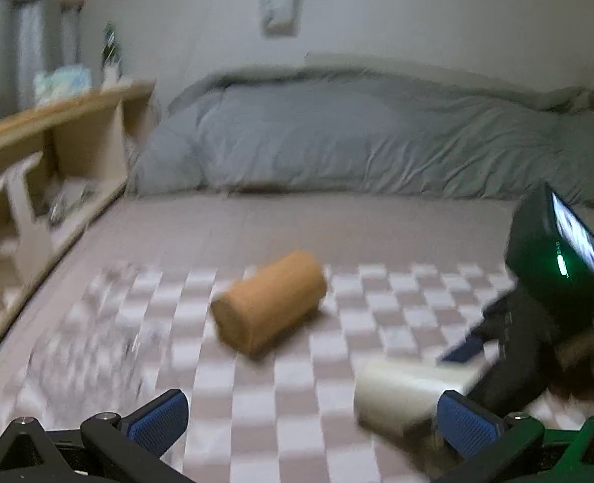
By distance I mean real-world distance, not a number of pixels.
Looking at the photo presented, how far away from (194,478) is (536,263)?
0.28 m

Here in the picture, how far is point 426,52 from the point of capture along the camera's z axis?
1.30 m

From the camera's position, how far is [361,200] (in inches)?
40.90

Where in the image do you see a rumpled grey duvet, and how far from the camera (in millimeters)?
(364, 137), 1073 millimeters

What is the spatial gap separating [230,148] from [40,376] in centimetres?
78.3

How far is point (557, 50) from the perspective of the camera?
4.128ft

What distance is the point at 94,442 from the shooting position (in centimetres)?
7.0

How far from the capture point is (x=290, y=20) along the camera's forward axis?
1.17m

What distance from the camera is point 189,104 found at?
118.0cm

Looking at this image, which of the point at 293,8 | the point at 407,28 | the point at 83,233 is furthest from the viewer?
the point at 407,28

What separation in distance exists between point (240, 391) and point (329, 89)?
108.4 cm

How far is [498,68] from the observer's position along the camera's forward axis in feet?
4.32

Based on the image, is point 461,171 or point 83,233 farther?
point 461,171

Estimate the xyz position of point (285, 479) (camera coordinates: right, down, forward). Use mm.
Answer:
(-10, 183, 251)

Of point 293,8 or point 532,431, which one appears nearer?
point 532,431

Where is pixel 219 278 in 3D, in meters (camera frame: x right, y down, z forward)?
(-0.108, 0.049, 0.514)

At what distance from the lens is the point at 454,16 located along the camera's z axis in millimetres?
1226

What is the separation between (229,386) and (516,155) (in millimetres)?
1210
